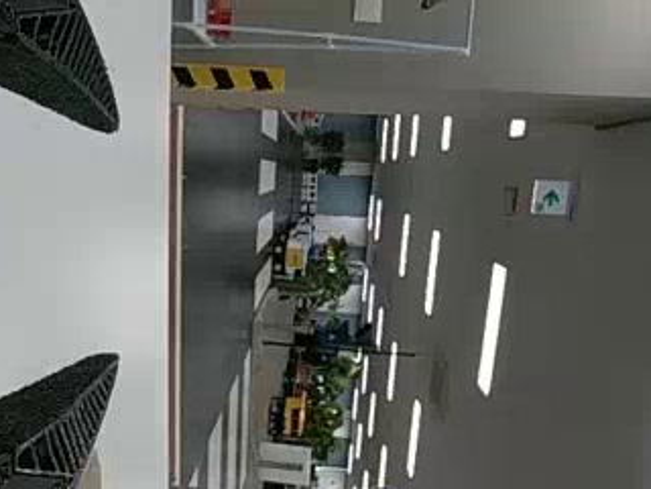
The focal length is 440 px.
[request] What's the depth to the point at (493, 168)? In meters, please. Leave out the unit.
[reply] 4.616
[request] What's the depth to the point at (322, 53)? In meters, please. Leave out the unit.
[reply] 2.054
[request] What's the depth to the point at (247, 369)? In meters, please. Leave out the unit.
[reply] 6.285
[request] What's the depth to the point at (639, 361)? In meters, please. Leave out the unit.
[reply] 2.438
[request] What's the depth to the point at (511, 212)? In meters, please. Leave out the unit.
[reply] 4.114
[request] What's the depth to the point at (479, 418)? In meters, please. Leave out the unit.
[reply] 4.642
